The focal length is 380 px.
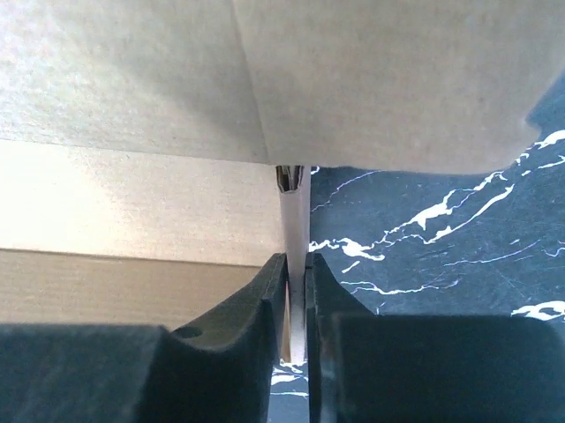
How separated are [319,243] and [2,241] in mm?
167

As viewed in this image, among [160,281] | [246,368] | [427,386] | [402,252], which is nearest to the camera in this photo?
[427,386]

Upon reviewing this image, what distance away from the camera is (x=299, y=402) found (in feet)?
0.950

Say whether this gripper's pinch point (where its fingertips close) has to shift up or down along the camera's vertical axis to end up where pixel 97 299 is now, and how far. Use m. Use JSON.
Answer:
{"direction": "down", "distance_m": 0.025}

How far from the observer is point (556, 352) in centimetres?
3.0

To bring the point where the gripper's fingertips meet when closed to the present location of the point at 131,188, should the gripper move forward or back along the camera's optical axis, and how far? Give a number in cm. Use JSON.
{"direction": "forward", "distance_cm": 2.2}

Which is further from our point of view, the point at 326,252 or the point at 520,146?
the point at 326,252

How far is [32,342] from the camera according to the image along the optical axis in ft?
0.111

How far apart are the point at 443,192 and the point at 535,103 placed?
0.045 metres

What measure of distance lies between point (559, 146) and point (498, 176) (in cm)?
2.2

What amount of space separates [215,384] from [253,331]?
0.029 metres

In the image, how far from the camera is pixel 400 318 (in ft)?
0.106

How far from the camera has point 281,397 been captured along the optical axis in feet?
0.945

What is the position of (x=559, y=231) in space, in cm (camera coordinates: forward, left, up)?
(15.2, -11.8, -0.8)

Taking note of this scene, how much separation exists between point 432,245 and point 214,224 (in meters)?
0.100

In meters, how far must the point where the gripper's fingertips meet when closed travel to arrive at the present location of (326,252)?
0.037

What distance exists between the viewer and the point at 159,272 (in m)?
0.201

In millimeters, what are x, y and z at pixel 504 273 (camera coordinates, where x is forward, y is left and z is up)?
(173, -106, -30)

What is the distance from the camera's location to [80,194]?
0.179 m

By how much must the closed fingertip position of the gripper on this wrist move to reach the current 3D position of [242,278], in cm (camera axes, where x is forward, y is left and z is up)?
(4.4, 2.5, -1.5)

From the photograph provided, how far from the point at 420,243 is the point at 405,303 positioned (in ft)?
0.146

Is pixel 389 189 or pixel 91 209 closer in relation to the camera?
pixel 389 189

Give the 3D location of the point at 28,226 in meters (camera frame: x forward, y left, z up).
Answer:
(0.200, 0.126, -0.008)

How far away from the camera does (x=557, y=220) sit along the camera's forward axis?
0.489 ft

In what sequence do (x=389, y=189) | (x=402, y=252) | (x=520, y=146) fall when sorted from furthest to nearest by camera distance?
(x=402, y=252) > (x=389, y=189) > (x=520, y=146)

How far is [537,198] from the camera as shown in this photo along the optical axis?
0.473ft

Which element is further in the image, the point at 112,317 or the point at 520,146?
the point at 112,317
